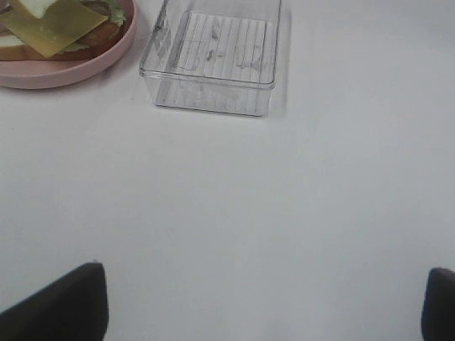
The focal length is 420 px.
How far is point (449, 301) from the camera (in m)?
0.108
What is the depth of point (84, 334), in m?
0.105
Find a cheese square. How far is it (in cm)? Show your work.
Pixel: (66, 21)
Endpoints: (7, 28), (92, 28)
Size in pixels = 92 - 7 = 85 px
Physical size ≈ 8.7 cm
Distance = focal length · physical size / size in pixels = 420 · 8.7 / 85 = 43.0 cm
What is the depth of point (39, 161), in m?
0.392
